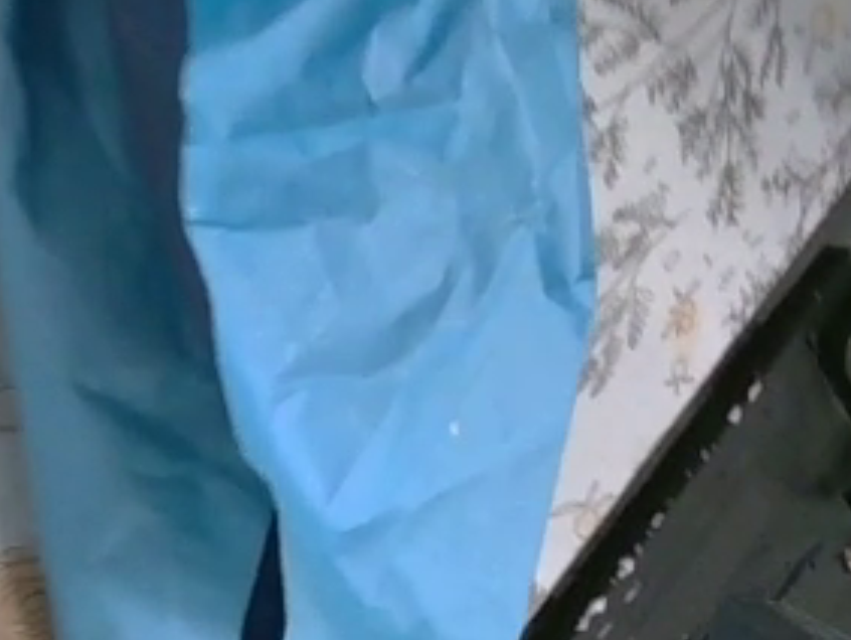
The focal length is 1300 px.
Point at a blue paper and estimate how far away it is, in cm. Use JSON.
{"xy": [282, 73], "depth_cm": 22.1}
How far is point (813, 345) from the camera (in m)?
0.391
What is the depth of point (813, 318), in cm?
39.0
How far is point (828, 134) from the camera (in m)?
0.383
